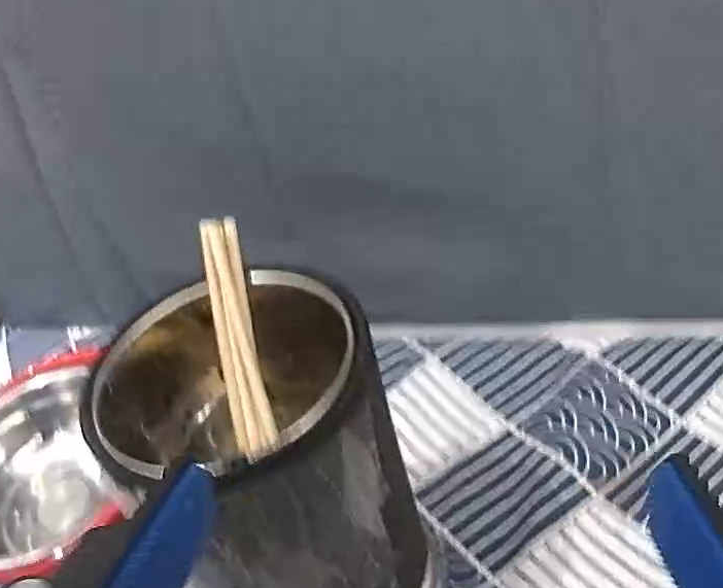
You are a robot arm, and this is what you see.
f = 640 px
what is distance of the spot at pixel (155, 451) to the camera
~0.227 m
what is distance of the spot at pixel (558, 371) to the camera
~0.383 m
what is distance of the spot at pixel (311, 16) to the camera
~0.315 m
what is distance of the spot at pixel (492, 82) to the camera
~0.314 m
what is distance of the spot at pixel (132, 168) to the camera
~0.412 m
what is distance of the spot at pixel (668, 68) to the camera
~0.281 m
